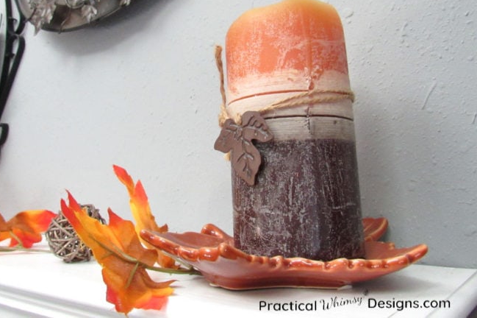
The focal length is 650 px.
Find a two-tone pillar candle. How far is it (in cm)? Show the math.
Position in the image: (300, 131)
Edge pixels: (283, 1), (307, 257)
Span in pixels = √((307 − 283)² + (257 − 1)²) = 257 px
True span ≈ 15.6 cm
Depth = focal length × true span / span in pixels = 650 × 15.6 / 257 = 39.5 cm
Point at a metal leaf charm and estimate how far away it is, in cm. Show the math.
Position in the image: (244, 143)
Edge pixels: (242, 179), (247, 111)
Span in pixels = √((247 − 242)² + (179 − 111)²) = 68 px
True span ≈ 4.2 cm
Depth = focal length × true span / span in pixels = 650 × 4.2 / 68 = 40.1 cm
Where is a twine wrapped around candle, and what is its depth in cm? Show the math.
Position in the image: (281, 102)
Edge pixels: (220, 90), (353, 101)
Span in pixels = √((353 − 220)² + (101 − 90)²) = 133 px
True span ≈ 8.1 cm
Depth = focal length × true span / span in pixels = 650 × 8.1 / 133 = 39.6 cm
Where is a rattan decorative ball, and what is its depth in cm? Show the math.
Position in the image: (70, 237)
Edge pixels: (59, 257), (87, 205)
Span in pixels = √((87 − 59)² + (257 − 205)²) = 59 px
True span ≈ 4.6 cm
Depth = focal length × true span / span in pixels = 650 × 4.6 / 59 = 50.7 cm
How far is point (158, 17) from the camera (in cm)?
65.3
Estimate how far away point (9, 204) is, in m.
0.78
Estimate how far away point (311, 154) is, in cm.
38.9
